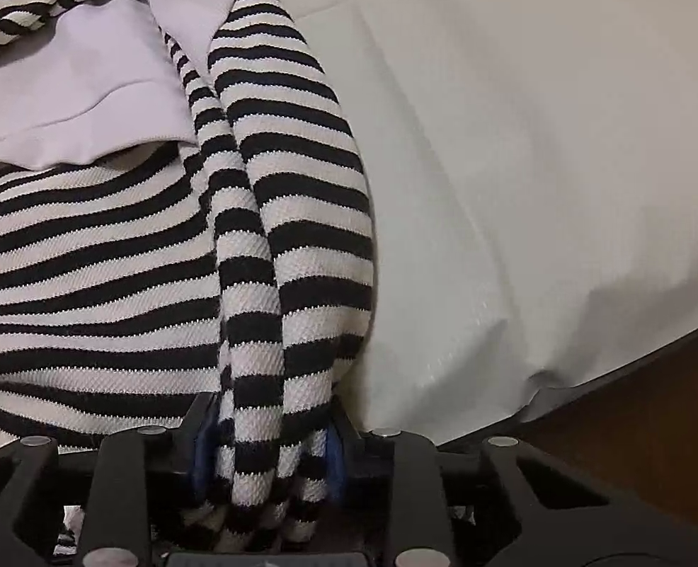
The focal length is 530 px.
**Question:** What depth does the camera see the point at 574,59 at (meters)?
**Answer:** 0.226

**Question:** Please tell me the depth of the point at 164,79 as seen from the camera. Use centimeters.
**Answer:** 20.9

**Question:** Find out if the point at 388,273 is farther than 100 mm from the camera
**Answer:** Yes.

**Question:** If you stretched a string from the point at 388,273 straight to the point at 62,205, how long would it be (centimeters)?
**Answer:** 13.2

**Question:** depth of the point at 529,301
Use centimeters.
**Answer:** 18.1

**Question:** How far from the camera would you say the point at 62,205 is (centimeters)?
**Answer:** 19.1

